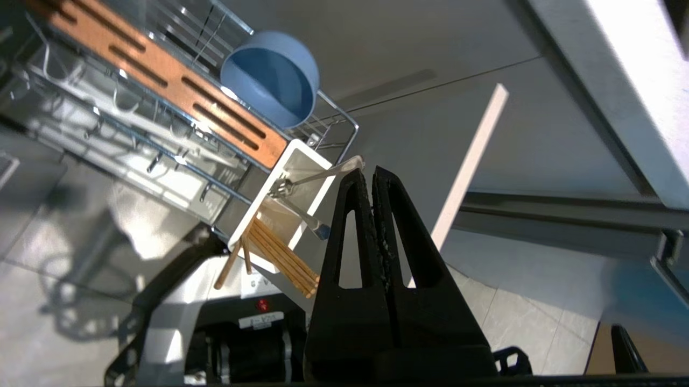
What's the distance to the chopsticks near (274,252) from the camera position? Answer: The image puts the chopsticks near (274,252) at a depth of 17.2 inches.
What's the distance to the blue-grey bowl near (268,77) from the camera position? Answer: The image puts the blue-grey bowl near (268,77) at a depth of 17.4 inches.
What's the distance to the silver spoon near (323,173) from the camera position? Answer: The image puts the silver spoon near (323,173) at a depth of 17.8 inches.
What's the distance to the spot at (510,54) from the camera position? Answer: The image puts the spot at (510,54) at a depth of 14.8 inches.
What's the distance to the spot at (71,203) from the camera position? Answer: The image puts the spot at (71,203) at a depth of 31.0 inches.
